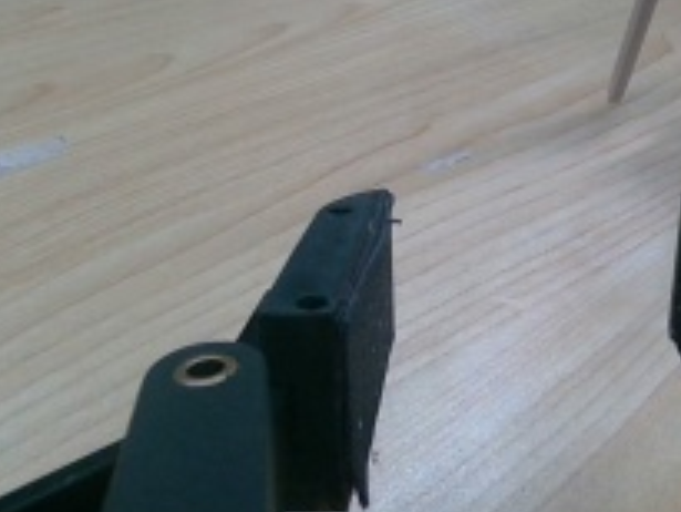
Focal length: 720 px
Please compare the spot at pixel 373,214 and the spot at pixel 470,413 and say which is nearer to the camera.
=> the spot at pixel 373,214
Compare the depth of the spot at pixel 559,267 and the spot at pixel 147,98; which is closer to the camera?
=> the spot at pixel 559,267
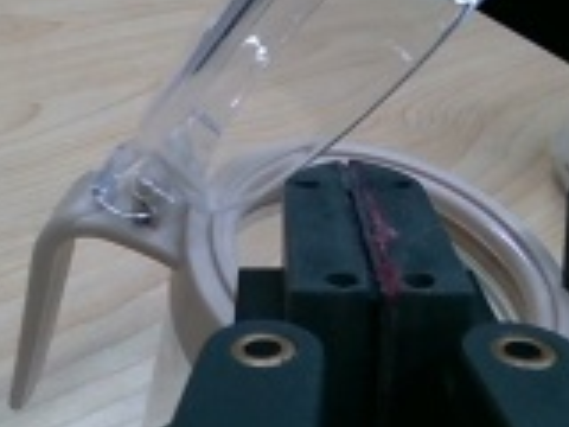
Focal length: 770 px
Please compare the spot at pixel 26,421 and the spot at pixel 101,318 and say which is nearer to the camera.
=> the spot at pixel 26,421
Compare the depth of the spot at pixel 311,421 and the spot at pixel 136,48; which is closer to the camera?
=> the spot at pixel 311,421
